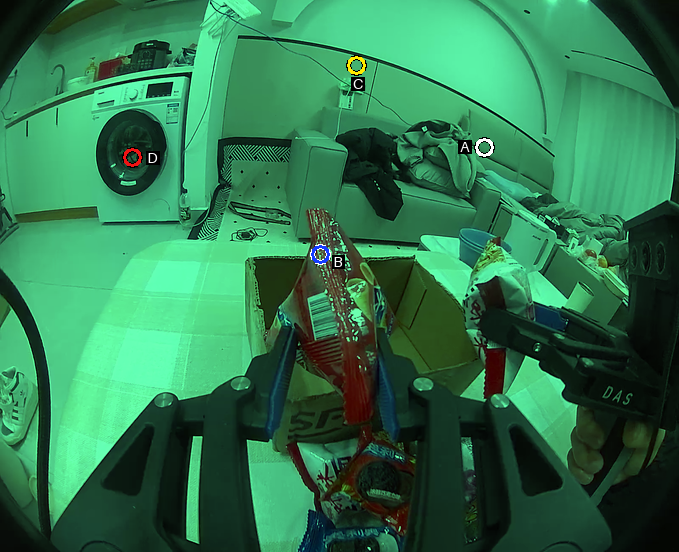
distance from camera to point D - 1.44 metres
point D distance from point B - 2.19 metres
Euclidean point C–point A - 2.01 metres
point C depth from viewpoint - 2.05 metres
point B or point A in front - point B
